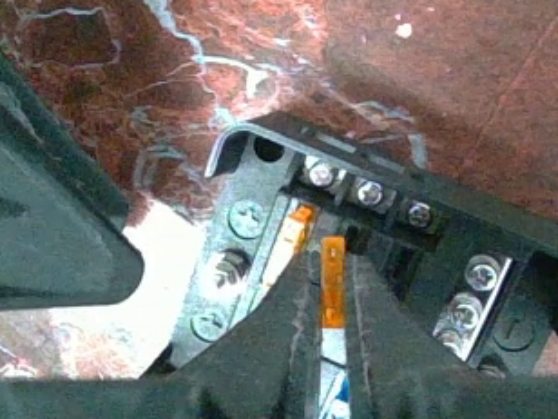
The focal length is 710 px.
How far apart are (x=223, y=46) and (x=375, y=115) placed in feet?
0.140

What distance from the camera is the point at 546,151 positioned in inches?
6.61

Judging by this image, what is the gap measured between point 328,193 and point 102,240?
5.0 cm

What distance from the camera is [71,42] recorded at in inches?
7.55

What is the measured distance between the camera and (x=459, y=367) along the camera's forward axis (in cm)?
8.7

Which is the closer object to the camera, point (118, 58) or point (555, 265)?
point (555, 265)

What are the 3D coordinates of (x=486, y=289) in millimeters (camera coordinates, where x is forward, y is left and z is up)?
(151, -45, -17)

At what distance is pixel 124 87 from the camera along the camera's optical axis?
191 mm

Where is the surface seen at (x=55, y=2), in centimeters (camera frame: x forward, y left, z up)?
(19.0, 5.9, 5.5)

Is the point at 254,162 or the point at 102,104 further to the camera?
the point at 102,104

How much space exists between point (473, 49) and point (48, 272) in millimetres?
109

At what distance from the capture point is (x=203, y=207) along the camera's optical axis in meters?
0.193

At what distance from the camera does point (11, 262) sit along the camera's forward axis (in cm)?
15.1

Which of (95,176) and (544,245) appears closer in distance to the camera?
(544,245)

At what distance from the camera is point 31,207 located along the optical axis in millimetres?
145

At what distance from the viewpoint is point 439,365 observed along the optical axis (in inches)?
3.40

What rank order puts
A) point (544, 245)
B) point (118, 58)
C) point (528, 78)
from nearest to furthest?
point (544, 245), point (528, 78), point (118, 58)

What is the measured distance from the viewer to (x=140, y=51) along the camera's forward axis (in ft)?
0.616

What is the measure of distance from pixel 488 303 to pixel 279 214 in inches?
1.96

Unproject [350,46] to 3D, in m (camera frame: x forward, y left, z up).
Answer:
(0.174, -0.018, 0.040)

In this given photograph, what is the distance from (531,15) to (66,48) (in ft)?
0.393

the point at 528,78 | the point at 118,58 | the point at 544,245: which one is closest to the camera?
the point at 544,245
